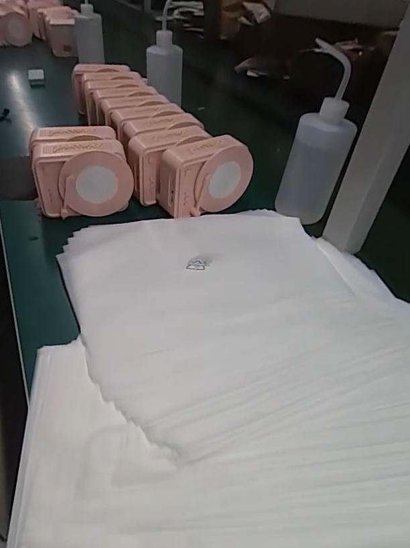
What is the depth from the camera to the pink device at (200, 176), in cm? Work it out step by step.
Edge pixels: (159, 175), (252, 175)
Physical size across the line of sight ≈ 14.1 cm
Size in pixels = 252 - 159 = 93 px
Focal length ≈ 380 px
Distance = focal length · physical size / size in pixels = 380 · 14.1 / 93 = 57.6 cm
